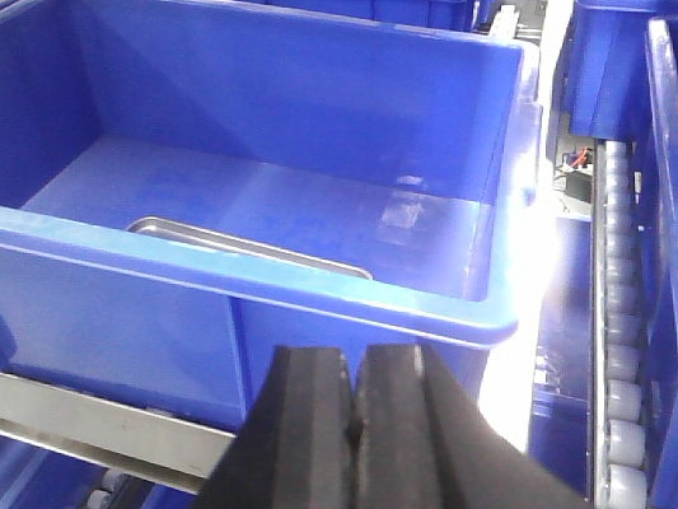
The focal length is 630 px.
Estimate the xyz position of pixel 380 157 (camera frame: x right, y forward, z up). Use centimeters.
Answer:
(4.1, 61.7, 9.6)

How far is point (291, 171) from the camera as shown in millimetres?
649

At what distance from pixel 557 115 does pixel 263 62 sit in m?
0.36

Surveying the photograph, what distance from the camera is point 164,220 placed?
0.58 metres

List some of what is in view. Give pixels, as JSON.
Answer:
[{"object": "silver tray", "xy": [246, 248]}]

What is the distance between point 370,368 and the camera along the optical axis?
0.11 m

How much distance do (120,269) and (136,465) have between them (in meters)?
0.19

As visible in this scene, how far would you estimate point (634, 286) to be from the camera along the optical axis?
0.56 meters

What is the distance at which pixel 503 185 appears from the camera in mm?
373

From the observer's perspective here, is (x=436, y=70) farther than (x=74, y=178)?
No

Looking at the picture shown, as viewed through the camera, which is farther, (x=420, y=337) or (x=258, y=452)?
(x=420, y=337)

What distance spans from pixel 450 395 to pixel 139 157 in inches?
24.54

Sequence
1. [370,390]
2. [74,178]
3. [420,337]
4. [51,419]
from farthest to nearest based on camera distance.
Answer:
[74,178] → [51,419] → [420,337] → [370,390]

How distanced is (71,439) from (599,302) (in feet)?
1.43

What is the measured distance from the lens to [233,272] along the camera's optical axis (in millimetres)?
311

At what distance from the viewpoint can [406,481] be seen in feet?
0.28

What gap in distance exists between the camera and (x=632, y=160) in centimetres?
68.8

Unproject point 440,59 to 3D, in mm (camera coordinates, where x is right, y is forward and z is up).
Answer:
(89, 543, 171)
